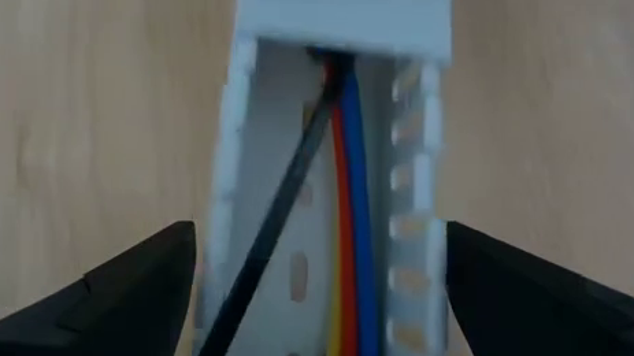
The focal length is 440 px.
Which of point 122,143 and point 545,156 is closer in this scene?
point 122,143

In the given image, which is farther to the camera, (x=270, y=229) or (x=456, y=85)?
(x=456, y=85)

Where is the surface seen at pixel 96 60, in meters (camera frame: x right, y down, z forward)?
(-0.072, -0.038, 0.138)

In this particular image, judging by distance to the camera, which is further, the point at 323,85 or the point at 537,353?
the point at 323,85

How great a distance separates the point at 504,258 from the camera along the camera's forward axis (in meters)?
0.085

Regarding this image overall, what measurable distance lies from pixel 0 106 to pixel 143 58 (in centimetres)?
4.6

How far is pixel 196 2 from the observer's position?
14.8cm

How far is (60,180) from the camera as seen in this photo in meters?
0.129

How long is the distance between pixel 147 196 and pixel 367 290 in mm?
72

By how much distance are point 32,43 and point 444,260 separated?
5.53 inches

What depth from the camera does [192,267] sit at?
101 millimetres

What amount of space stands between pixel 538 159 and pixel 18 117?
17.2 cm

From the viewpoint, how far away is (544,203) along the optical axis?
155mm

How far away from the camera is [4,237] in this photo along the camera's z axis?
0.404ft

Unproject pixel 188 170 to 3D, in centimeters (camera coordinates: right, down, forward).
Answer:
(-4.1, -0.2, 13.6)

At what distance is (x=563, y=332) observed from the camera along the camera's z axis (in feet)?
0.232

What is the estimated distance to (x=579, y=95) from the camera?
0.166 metres
